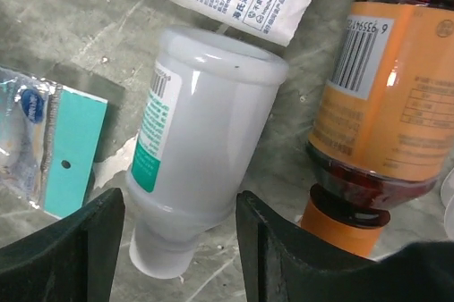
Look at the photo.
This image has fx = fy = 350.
Q1. Can you tell how far the white bottle is from the camera? Tell me briefly.
A1. Around 11 cm.

Q2. Looking at this photo, what's the depth of the white packet at x=36, y=141? Answer in a sentence.
A2. I'd say 16 cm.

Q3. What is the Euclidean distance between the white packet at x=36, y=141 and the white bottle at x=215, y=86? Tell me briefly.
A3. 10 cm

Q4. Any idea how wide the white bottle is? Tell me briefly.
A4. Somewhere near 4 cm.

